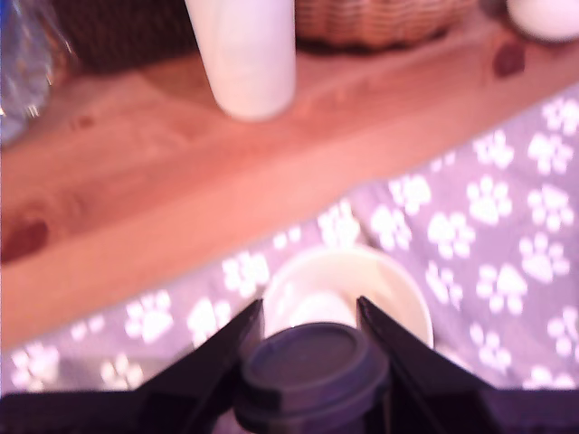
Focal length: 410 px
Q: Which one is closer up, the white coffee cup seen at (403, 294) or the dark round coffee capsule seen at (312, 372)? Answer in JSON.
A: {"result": "dark round coffee capsule"}
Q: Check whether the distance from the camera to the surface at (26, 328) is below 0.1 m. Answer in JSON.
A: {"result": false}
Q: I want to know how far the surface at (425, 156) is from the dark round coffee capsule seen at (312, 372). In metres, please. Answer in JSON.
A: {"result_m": 0.265}
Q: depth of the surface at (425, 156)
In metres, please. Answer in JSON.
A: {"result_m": 0.314}
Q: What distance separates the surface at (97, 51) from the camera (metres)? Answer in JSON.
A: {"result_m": 0.346}
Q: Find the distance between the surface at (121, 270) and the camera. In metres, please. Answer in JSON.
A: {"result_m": 0.289}
